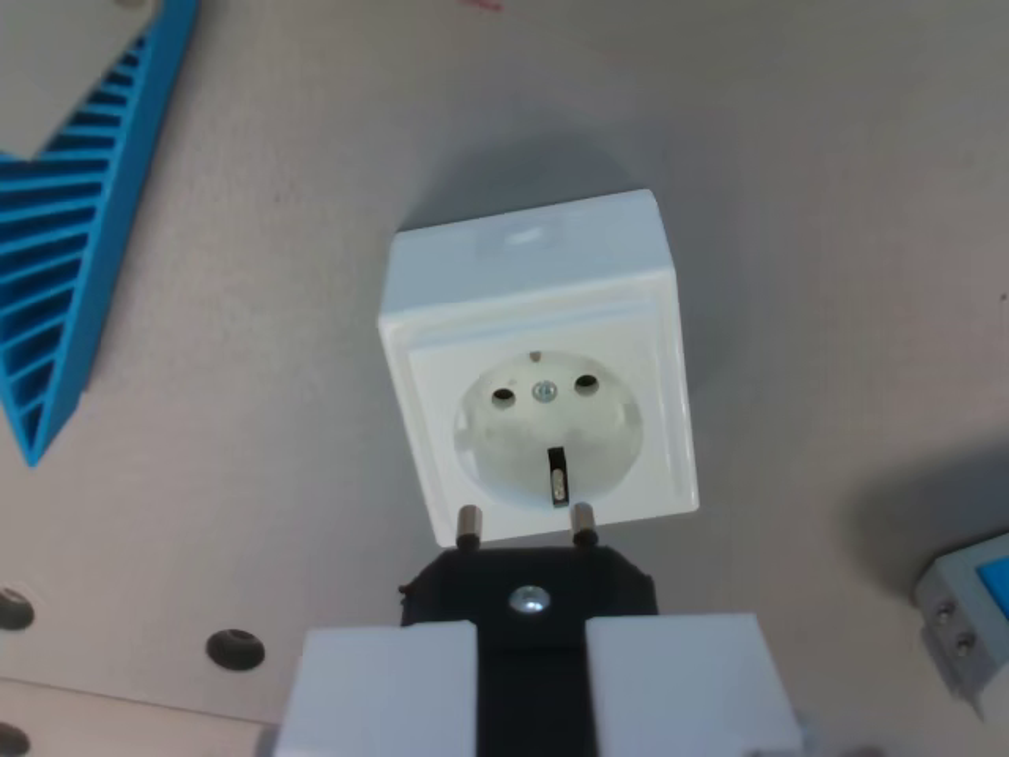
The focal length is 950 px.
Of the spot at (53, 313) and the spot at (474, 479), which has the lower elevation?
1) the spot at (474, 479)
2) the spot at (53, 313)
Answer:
2
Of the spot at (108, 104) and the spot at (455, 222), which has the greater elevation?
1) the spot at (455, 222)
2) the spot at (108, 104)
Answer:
2
